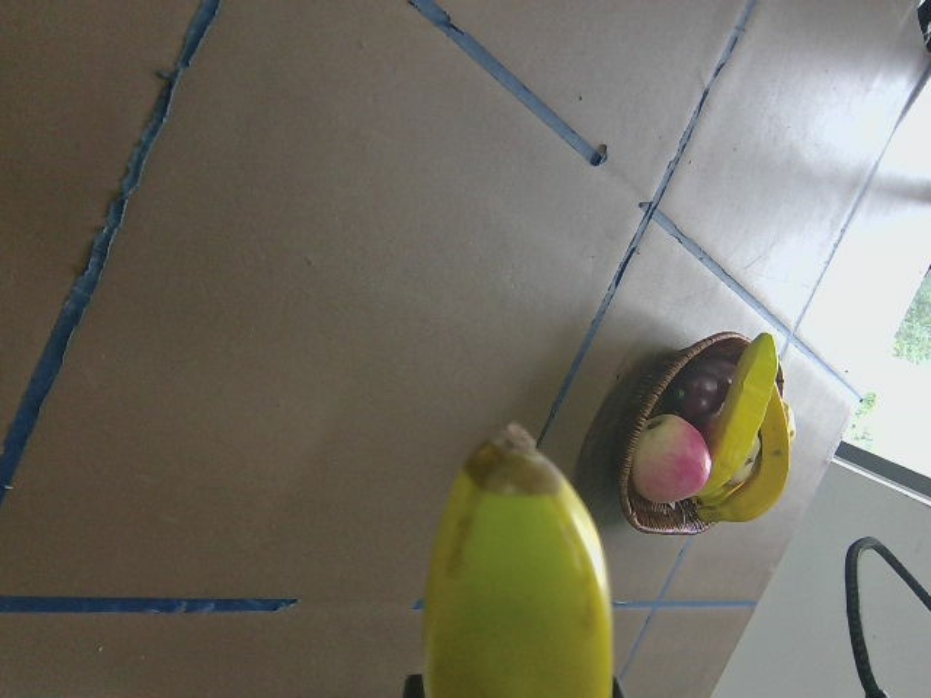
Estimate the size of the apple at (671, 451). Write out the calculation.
True span: about 8.4 cm
Edges: (671, 415), (671, 502)
Span in pixels = 502 - 415 = 87 px
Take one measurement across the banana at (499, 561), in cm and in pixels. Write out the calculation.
True span: about 3.5 cm
Edges: (432, 561), (602, 561)
Span in pixels = 602 - 432 = 170 px
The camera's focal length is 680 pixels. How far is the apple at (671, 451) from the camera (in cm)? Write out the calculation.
Distance = focal length * true span / span in pixels = 680 * 8.4 / 87 = 65.7 cm
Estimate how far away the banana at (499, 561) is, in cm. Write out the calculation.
Distance = focal length * true span / span in pixels = 680 * 3.5 / 170 = 14.0 cm
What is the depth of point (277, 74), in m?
0.353
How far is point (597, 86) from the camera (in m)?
0.505
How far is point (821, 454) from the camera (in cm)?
111.7
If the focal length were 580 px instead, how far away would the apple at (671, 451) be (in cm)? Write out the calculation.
Distance = focal length * true span / span in pixels = 580 * 8.4 / 87 = 56.0 cm
